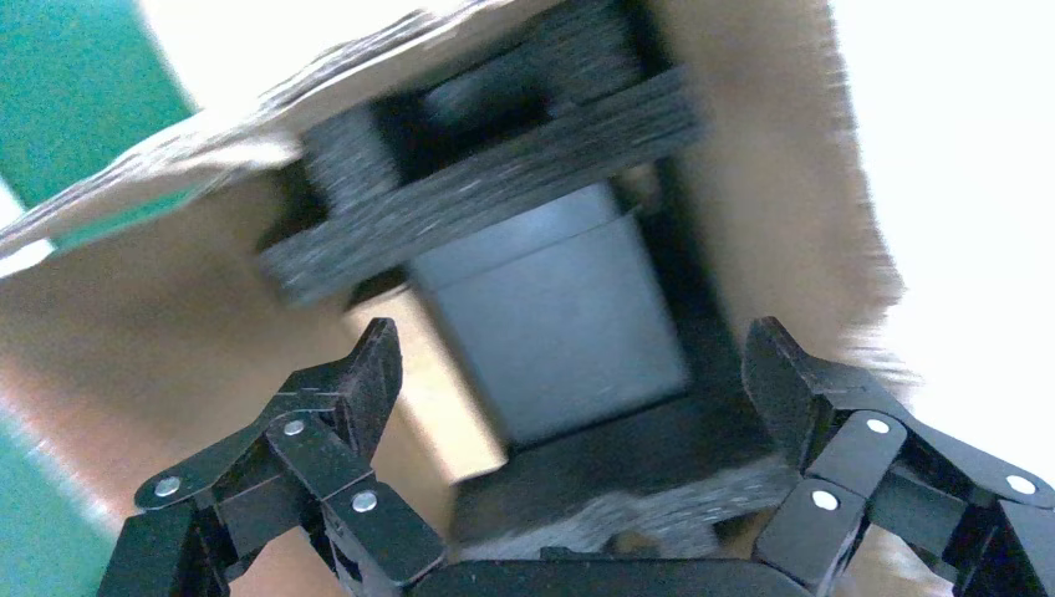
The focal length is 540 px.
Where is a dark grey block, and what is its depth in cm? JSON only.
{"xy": [559, 311], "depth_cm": 40.6}
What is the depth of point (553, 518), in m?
0.377
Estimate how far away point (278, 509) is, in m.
0.101
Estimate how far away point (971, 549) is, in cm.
9.2
